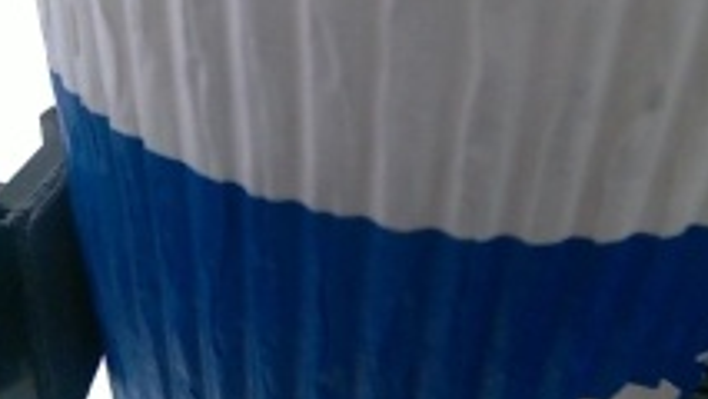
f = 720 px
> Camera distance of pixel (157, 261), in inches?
roughly 2.5 in
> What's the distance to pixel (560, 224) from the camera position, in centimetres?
roughly 5.3 cm
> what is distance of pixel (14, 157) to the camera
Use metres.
roughly 0.349 m
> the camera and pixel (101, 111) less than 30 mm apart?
no
